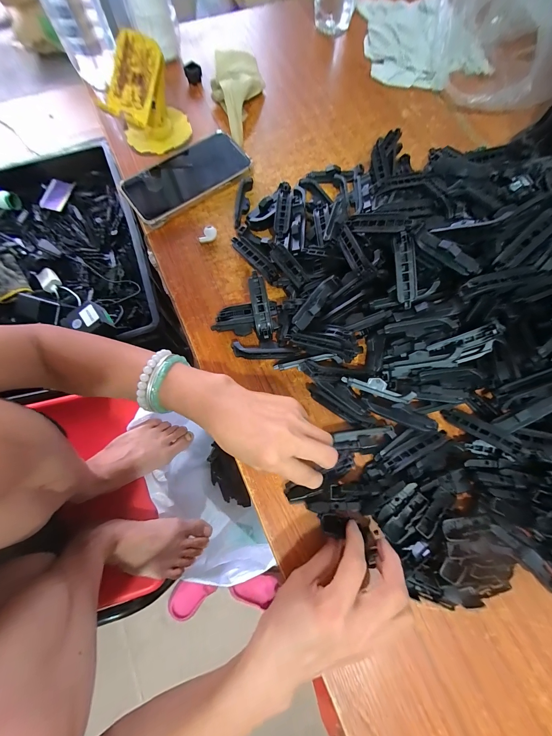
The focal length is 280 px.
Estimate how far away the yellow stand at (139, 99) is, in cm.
35.8
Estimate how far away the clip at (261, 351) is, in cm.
31.0
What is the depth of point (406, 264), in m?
0.275
